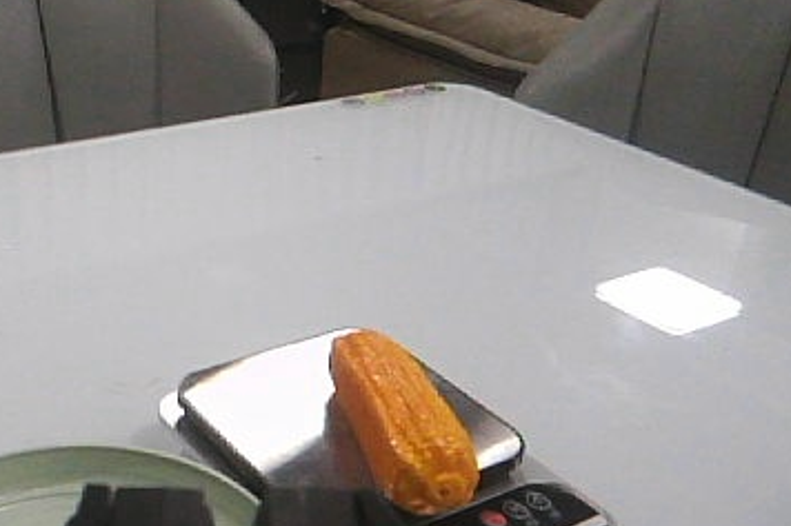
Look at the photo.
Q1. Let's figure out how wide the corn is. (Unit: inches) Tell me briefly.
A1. I'd say 1.8 inches.

